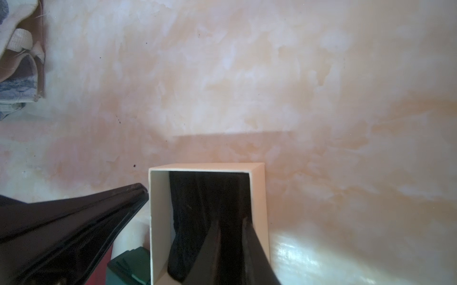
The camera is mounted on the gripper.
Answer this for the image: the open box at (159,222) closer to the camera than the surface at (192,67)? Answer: Yes.
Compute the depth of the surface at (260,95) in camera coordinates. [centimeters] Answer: 12.3 cm.
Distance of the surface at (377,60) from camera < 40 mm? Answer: No.
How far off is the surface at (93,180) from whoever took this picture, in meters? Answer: 0.212 m.
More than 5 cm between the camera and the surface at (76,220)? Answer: Yes.
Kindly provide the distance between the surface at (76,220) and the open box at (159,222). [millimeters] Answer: 55 mm.
